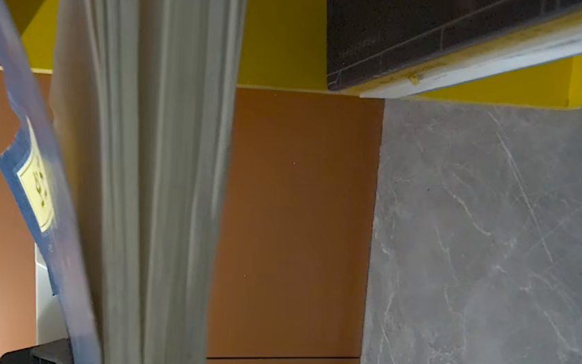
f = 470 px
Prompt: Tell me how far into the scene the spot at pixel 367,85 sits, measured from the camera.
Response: The camera sees the spot at pixel 367,85 at a depth of 295 mm.

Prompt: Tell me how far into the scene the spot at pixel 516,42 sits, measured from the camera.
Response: The camera sees the spot at pixel 516,42 at a depth of 202 mm.

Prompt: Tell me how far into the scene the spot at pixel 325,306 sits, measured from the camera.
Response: The camera sees the spot at pixel 325,306 at a depth of 721 mm.

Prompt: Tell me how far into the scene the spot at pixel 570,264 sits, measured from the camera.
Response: The camera sees the spot at pixel 570,264 at a depth of 386 mm.

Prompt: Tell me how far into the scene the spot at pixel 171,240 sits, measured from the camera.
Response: The camera sees the spot at pixel 171,240 at a depth of 76 mm.

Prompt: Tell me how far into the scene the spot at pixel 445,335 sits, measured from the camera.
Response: The camera sees the spot at pixel 445,335 at a depth of 505 mm.

